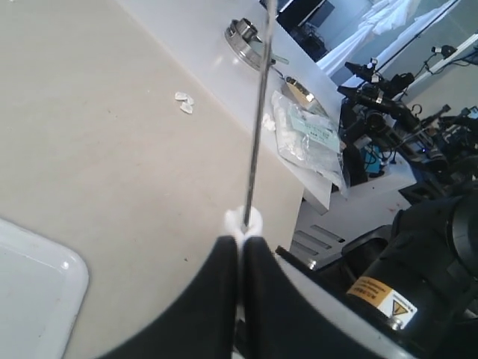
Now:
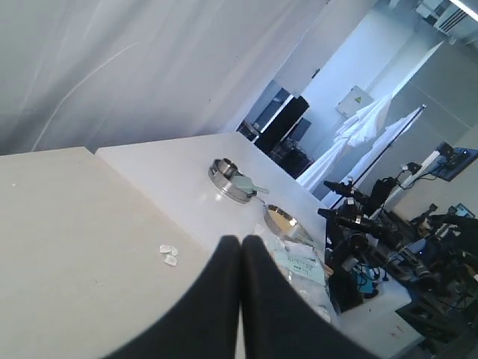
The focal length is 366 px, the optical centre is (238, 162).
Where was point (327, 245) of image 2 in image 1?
[340, 126]
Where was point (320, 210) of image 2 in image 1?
[340, 88]
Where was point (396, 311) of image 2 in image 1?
[398, 190]
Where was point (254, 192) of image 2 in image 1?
[273, 61]
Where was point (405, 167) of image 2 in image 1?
[439, 50]
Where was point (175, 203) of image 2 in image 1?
[190, 57]
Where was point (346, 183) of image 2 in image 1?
[369, 66]
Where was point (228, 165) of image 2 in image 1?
[248, 26]
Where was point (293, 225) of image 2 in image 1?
[310, 100]
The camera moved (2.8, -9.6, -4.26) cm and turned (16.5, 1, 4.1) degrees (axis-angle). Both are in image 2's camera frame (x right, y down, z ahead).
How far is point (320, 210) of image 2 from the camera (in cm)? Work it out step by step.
Match in image 1: (340, 88)
Lens distortion: small
With the camera's turn undone = (340, 88) rotated by (-16.5, -1, -4.1) degrees = (330, 188)
Parallax in y = 188 - 210 = -22 px
Pixels from centre = 188 - 162 = 26 px
Depth = (focal length * move down - pixels from centre * move ahead) / parallax = (366 * (-9.6) - 26 * (-4.26)) / (-22) = (-3513.6 - (-110.76)) / (-22) = -3402.84 / (-22) = 154.7 cm
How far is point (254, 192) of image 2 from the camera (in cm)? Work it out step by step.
Match in image 1: (273, 61)
Lens distortion: small
With the camera's turn undone = (273, 61) rotated by (-16.5, -1, -4.1) degrees = (262, 167)
Parallax in y = 167 - 192 = -25 px
Pixels from centre = 167 - 162 = 5 px
Depth = (focal length * move down - pixels from centre * move ahead) / parallax = (366 * (-9.6) - 5 * (-4.26)) / (-25) = (-3513.6 - (-21.3)) / (-25) = -3492.3 / (-25) = 139.7 cm
